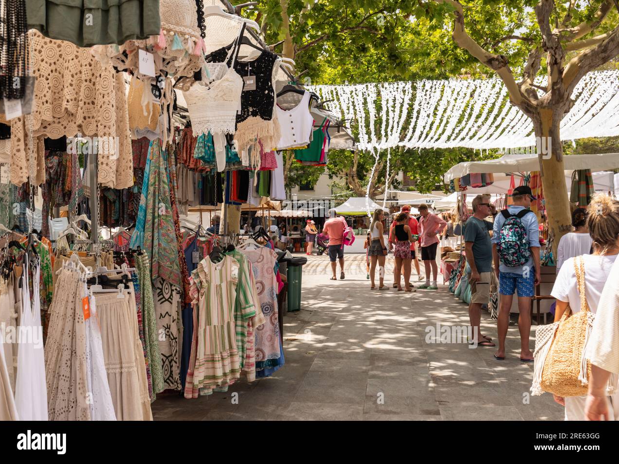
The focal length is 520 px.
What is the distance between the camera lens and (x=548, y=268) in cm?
788

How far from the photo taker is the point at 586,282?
8.98 feet

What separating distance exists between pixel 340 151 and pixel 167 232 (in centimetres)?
2358

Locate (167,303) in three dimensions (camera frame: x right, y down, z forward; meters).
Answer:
(-1.23, 0.62, 4.53)

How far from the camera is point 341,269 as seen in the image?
15385 mm

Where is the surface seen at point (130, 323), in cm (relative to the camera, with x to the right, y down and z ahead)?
(-113, 58, 330)

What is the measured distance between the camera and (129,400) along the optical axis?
10.5 feet

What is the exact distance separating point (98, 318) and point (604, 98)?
11.1 metres

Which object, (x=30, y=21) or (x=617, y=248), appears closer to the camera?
(x=30, y=21)

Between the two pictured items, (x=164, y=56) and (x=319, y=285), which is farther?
(x=319, y=285)

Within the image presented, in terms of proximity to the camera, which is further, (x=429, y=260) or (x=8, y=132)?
(x=429, y=260)

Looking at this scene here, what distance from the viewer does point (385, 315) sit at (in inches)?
360

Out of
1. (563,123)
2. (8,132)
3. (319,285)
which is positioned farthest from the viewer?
(319,285)

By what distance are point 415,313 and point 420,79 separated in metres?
9.30

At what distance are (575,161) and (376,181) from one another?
2192 centimetres

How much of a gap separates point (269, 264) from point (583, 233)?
3.96 meters

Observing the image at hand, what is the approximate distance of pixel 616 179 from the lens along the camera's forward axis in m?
13.8

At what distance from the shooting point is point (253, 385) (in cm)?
539

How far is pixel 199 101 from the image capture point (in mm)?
4264

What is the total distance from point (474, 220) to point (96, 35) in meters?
5.78

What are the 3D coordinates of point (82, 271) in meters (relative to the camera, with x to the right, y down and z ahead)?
(-1.37, 0.24, 3.15)

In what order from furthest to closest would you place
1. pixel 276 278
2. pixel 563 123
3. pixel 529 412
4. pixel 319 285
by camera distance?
pixel 319 285 → pixel 563 123 → pixel 276 278 → pixel 529 412

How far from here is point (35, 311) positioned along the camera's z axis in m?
2.73
